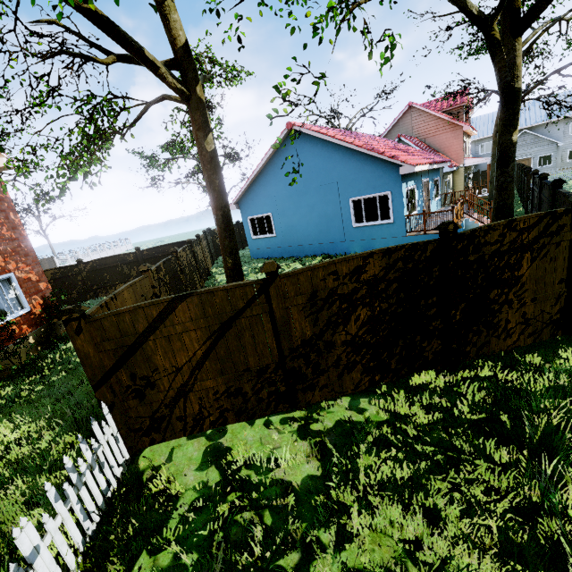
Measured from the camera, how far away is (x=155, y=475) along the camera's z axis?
13.6 ft

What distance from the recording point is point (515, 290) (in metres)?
5.00

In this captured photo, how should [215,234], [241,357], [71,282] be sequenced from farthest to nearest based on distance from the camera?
1. [215,234]
2. [71,282]
3. [241,357]

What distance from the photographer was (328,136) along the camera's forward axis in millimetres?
14453

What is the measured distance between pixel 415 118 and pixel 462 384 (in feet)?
95.0

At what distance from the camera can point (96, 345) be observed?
13.6 feet

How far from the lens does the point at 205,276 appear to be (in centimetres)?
1554

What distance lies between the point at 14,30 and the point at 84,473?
11686mm

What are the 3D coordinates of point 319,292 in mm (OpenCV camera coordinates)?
(521, 104, 4449)

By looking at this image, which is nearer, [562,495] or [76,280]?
[562,495]

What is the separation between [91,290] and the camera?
16.1 metres

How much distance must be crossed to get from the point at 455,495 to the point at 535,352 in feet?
11.3

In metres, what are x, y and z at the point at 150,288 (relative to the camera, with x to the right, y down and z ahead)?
(-3.35, 0.06, 7.07)

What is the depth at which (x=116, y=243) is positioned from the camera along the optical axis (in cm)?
6662

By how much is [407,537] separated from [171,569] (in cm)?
242

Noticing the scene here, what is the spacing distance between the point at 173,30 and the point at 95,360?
6.66m

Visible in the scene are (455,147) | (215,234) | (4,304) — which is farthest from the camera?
(455,147)

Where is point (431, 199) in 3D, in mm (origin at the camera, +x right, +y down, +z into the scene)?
(8982, -5334, 17688)

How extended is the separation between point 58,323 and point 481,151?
50465mm

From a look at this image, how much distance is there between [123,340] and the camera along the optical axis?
4191mm

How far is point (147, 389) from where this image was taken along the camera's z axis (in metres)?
4.46

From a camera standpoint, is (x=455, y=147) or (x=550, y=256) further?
(x=455, y=147)

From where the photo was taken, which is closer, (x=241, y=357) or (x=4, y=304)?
(x=241, y=357)
